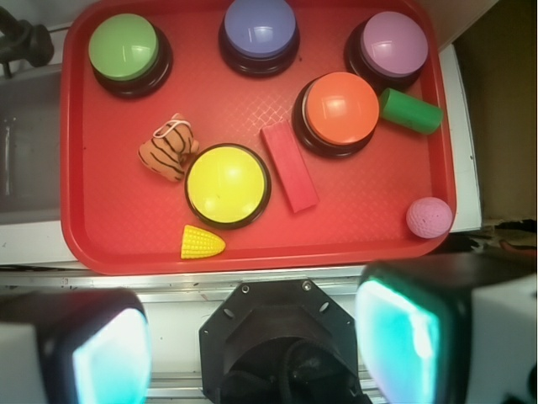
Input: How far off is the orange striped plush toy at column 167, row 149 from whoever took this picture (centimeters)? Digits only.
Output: 25.8
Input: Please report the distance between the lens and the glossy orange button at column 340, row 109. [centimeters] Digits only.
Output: 25.9
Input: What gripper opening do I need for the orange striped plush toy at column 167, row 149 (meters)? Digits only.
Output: 0.052
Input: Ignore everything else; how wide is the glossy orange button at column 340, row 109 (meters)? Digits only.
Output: 0.075
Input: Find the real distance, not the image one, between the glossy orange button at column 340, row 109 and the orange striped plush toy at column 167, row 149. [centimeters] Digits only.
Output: 16.6
